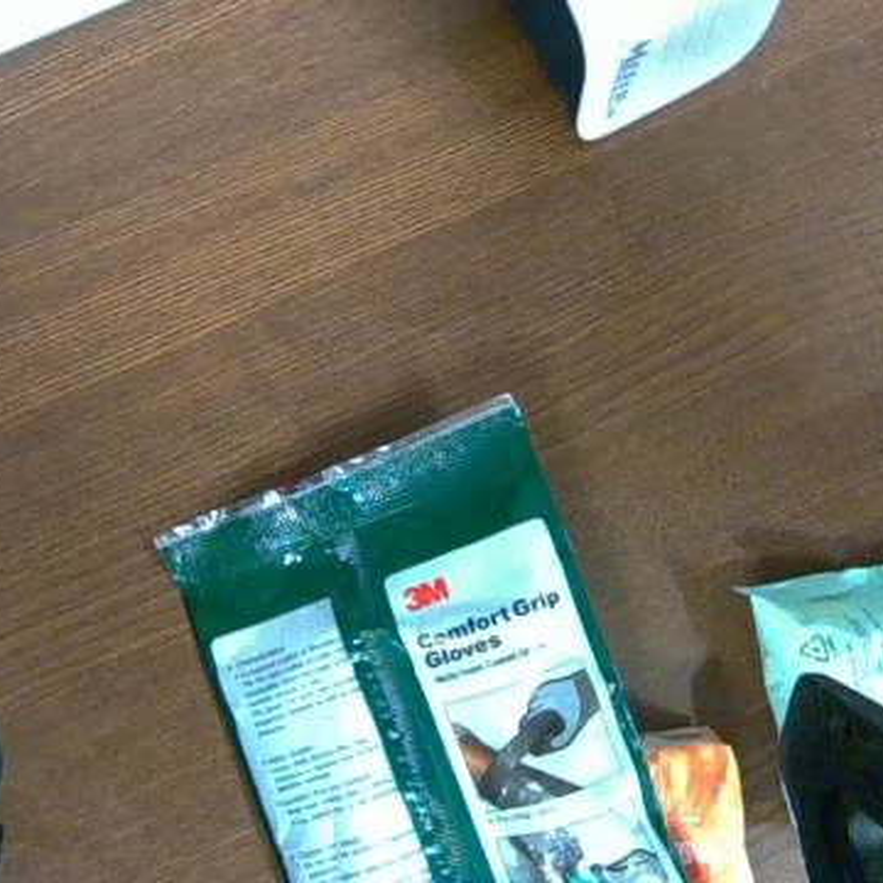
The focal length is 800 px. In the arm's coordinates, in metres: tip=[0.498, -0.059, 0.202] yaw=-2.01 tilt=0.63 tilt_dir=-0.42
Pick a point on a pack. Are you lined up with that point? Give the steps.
Pack: at (418, 683)
Spot straight below the gripper: (400, 630)
Offset right in the image ≈ 0.006 m
Offset up in the image ≈ -0.017 m
Image right, in the arm's axes = (cos(yaw), sin(yaw)) = (cos(-2.01), sin(-2.01)) = (-0.425, -0.905)
Image up, in the arm's axes = (-sin(yaw), cos(yaw)) = (0.905, -0.425)
Move = offset right · image right + offset up · image up = 0.006 · (-0.425, -0.905) + (-0.017) · (0.905, -0.425) = (-0.018, 0.002) m
Target = tip + move = (0.498, -0.059) + (-0.018, 0.002) = (0.480, -0.057) m
Length of the move = √((-0.018)² + 0.002²) = 0.018 m
Lined up (within 0.02 m)? 0.018 < 0.02, so yes
